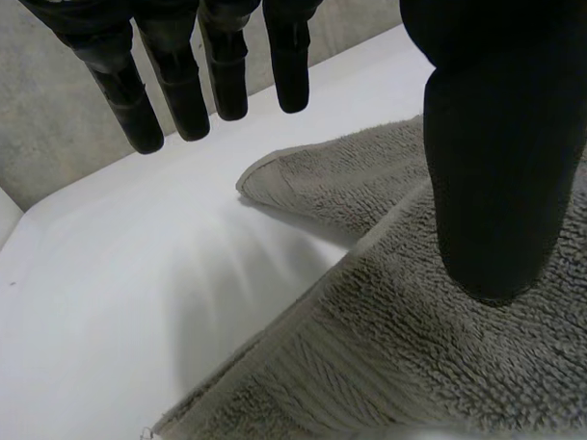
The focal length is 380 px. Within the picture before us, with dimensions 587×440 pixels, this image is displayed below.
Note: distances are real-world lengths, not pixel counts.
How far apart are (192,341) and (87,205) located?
338 millimetres

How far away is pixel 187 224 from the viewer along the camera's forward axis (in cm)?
31.1

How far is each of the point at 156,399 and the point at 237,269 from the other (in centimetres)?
8.5

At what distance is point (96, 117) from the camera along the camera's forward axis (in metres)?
0.565

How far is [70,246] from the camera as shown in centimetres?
36.7

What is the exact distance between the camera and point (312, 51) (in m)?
0.641

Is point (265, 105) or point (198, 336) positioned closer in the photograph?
point (198, 336)

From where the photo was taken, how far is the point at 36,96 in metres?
0.528

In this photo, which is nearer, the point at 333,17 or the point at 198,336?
the point at 198,336

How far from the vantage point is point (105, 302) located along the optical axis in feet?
0.853

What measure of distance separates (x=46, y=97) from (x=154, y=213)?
1.061 ft

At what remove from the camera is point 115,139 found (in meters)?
0.585

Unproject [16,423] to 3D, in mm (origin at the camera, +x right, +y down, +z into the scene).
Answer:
(-145, 107, 197)

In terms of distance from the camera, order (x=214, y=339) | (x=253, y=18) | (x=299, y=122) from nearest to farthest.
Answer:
(x=214, y=339)
(x=299, y=122)
(x=253, y=18)

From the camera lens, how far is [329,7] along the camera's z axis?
622mm

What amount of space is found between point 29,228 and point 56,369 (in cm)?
33.1

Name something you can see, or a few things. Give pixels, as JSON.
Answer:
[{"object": "towel", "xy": [450, 367]}]

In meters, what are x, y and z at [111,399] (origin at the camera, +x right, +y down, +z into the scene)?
(-0.091, 0.089, 0.186)
